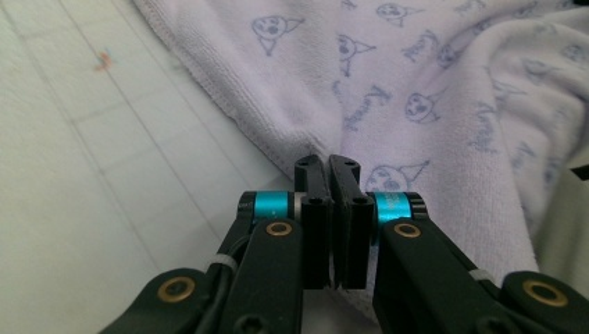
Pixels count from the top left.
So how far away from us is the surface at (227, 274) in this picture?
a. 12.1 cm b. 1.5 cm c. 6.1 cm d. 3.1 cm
c. 6.1 cm
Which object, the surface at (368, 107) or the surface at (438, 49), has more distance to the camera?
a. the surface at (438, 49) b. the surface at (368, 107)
a. the surface at (438, 49)
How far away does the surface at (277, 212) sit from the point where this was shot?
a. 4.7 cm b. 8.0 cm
b. 8.0 cm
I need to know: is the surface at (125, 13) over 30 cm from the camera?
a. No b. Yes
a. No
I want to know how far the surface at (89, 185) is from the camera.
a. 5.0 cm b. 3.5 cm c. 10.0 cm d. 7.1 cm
c. 10.0 cm
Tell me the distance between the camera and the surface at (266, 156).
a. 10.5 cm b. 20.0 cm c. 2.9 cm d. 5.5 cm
a. 10.5 cm
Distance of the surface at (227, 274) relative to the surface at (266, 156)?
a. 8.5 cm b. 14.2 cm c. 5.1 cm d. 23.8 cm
c. 5.1 cm
